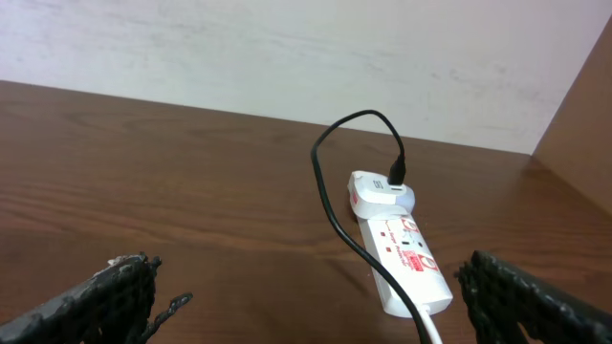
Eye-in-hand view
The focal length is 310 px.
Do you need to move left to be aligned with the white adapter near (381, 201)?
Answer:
No
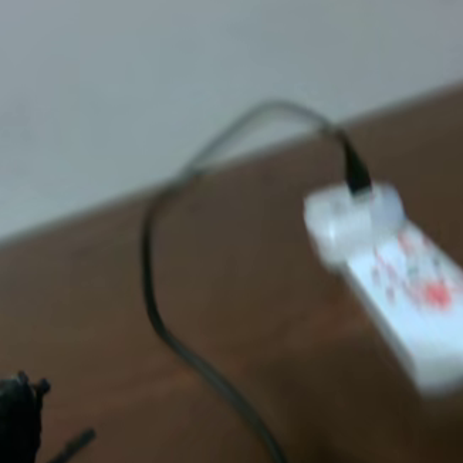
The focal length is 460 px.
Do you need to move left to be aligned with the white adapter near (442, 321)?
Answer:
No
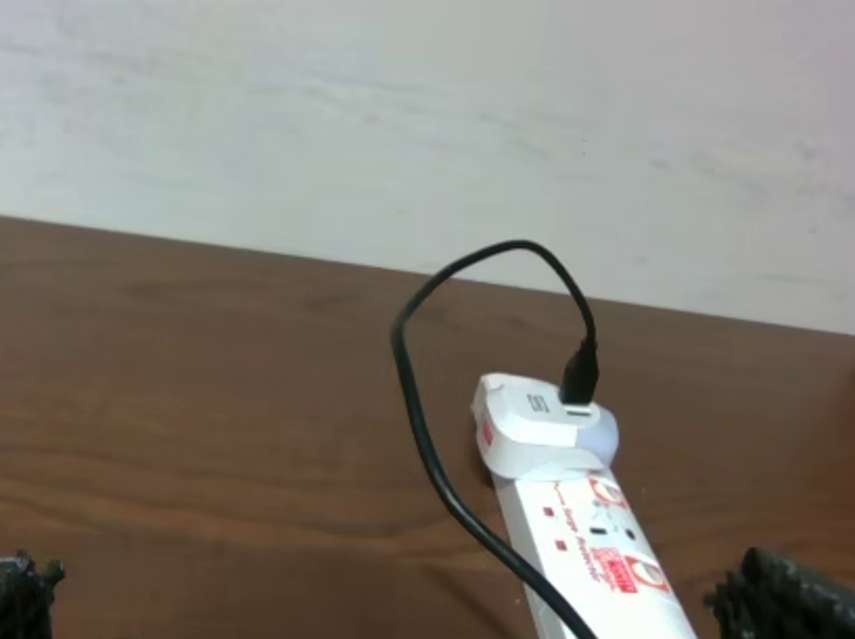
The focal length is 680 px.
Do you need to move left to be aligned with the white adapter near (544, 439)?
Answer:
No
